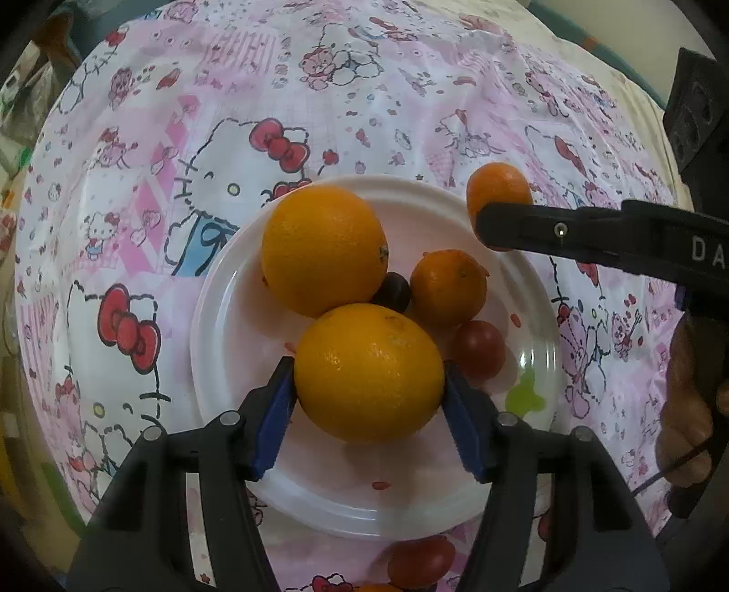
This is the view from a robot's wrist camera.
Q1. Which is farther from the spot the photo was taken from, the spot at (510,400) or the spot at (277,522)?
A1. the spot at (510,400)

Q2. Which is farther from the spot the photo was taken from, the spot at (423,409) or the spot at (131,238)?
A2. the spot at (131,238)

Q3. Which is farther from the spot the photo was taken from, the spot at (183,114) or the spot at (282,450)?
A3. the spot at (183,114)

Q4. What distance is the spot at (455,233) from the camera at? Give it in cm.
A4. around 16.8 centimetres

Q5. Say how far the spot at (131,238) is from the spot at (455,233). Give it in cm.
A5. around 20.1 centimetres

